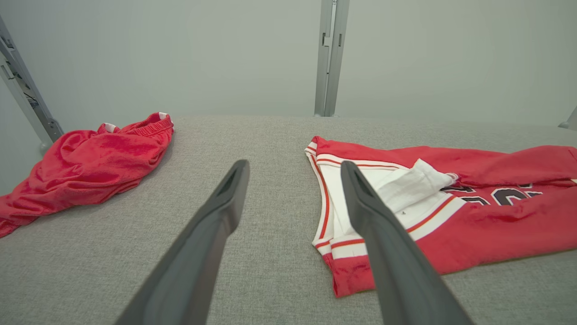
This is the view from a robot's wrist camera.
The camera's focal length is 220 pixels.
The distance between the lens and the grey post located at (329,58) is 70.0 cm.
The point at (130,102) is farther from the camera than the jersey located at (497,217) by 56.7 cm.
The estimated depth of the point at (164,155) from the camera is 34.5 cm.
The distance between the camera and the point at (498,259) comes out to 19.5 cm.
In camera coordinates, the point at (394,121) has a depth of 45.8 cm.
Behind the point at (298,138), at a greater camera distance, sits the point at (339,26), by 26.5 cm.
